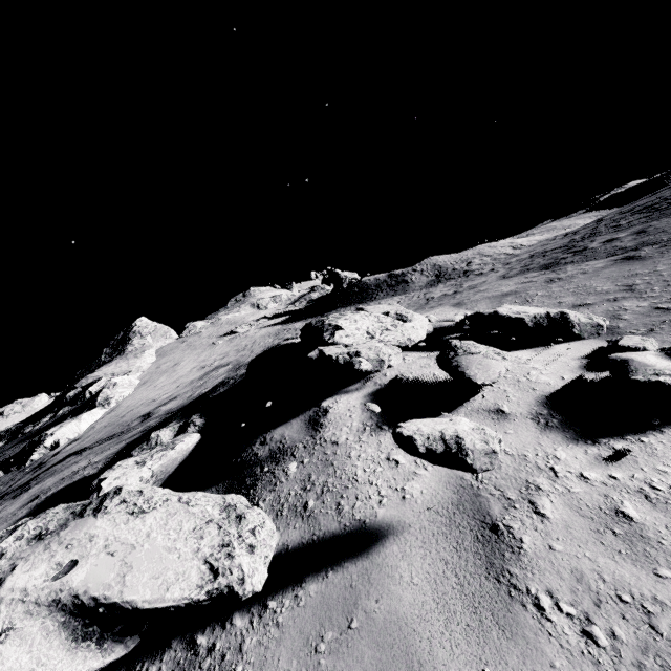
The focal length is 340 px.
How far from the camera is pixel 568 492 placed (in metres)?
2.19

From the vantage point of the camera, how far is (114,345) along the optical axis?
50625mm

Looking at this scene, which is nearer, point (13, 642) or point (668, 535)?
point (13, 642)

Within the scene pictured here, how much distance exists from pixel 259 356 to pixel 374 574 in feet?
17.9

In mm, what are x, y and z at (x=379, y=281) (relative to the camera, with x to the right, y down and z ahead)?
(4559, -5658, 35156)

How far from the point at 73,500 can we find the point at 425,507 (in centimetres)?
699

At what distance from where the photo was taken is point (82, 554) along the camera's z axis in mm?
1415

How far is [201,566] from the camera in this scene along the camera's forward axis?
1.38 m

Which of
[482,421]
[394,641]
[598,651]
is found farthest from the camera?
[482,421]

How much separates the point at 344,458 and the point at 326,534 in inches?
31.8

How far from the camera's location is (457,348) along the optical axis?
4031 millimetres

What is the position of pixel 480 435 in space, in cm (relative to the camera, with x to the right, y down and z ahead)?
(97, 67, 225)

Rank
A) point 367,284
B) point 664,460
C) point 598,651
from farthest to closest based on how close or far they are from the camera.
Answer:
point 367,284
point 664,460
point 598,651

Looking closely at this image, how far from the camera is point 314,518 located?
2.68 metres

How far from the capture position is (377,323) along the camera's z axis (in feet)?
15.6

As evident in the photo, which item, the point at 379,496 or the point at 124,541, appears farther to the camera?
the point at 379,496

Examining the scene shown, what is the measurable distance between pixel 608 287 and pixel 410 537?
649 cm

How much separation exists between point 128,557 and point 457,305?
10.2 m

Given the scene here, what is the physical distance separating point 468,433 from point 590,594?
925mm

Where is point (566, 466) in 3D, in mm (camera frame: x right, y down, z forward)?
(1653, 933, 2398)

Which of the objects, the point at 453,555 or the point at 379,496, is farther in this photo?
the point at 379,496

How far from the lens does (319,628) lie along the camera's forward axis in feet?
6.22

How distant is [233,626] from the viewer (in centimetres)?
213
